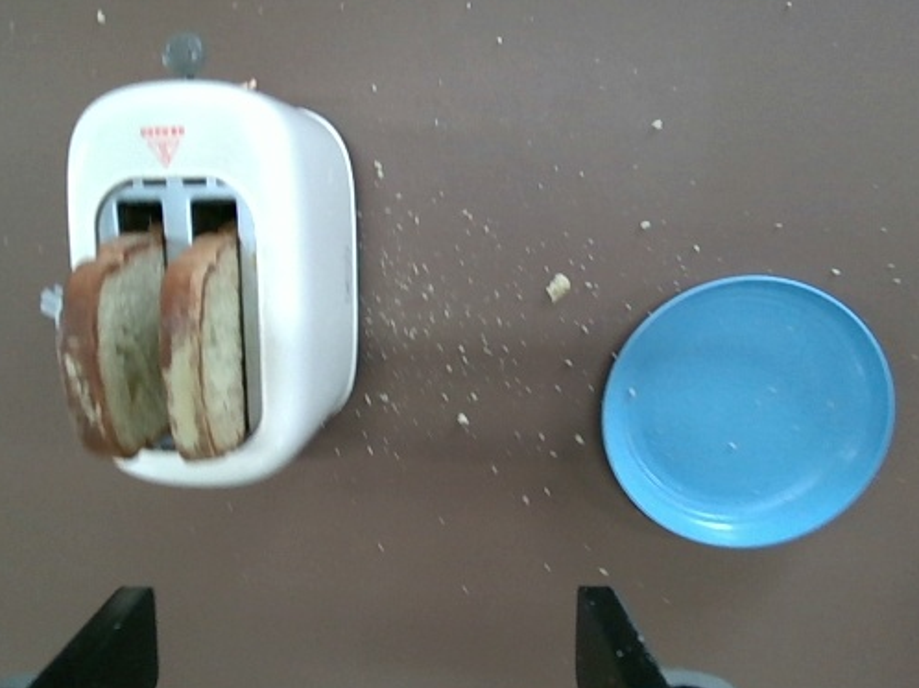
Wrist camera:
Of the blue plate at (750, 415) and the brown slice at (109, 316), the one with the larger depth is the blue plate.
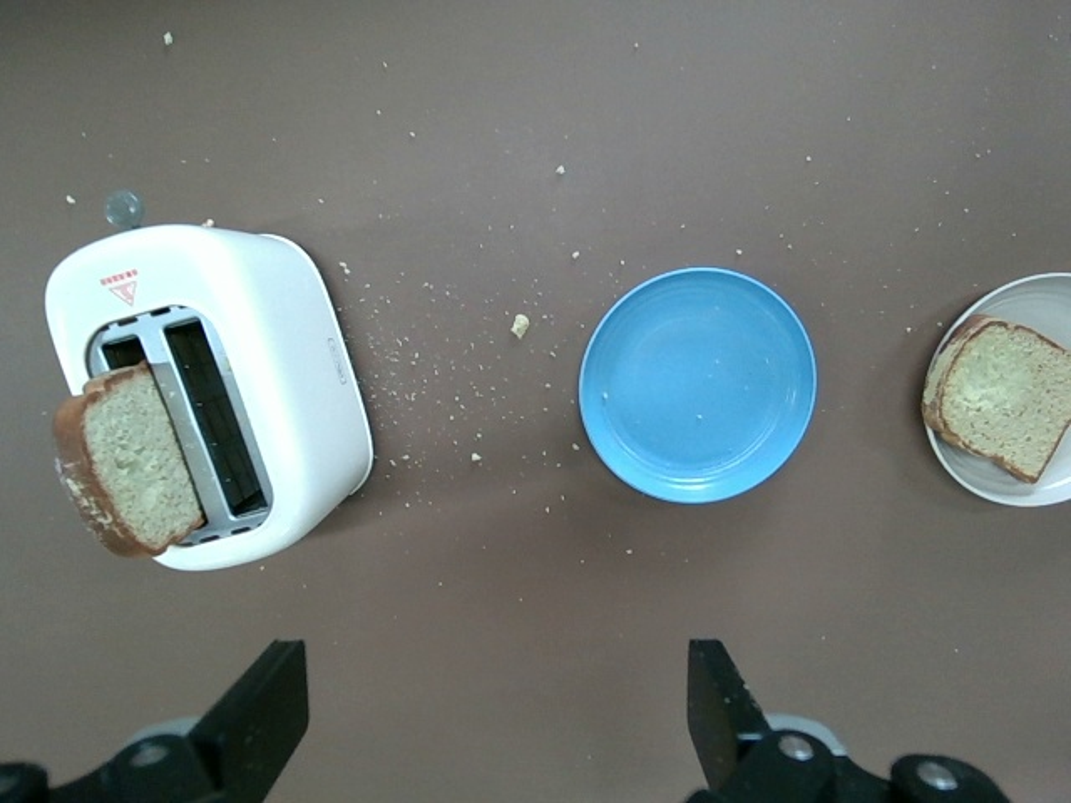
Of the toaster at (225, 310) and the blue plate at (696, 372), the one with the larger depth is the blue plate.
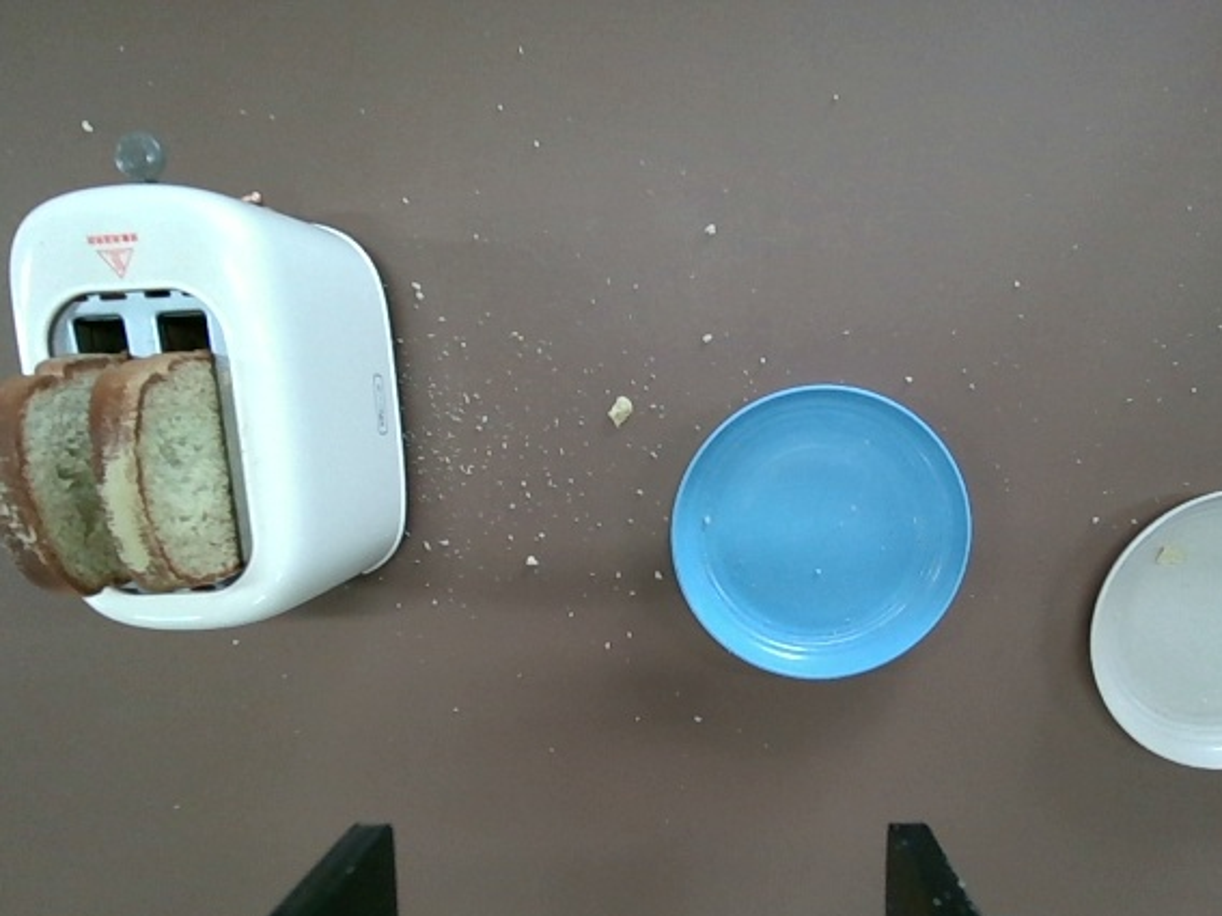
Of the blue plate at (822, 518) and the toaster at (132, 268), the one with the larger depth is the blue plate.
